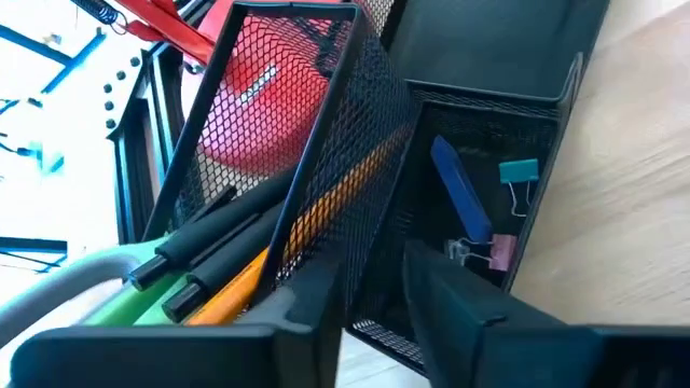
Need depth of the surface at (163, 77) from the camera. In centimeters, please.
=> About 28.0 centimeters
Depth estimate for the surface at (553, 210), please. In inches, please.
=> About 6.0 inches
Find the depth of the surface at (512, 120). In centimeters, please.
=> About 16.5 centimeters
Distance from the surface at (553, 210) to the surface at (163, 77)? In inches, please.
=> About 11.4 inches
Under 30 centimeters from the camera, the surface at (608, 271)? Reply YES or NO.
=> YES
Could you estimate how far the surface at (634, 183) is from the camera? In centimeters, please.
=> About 14.2 centimeters
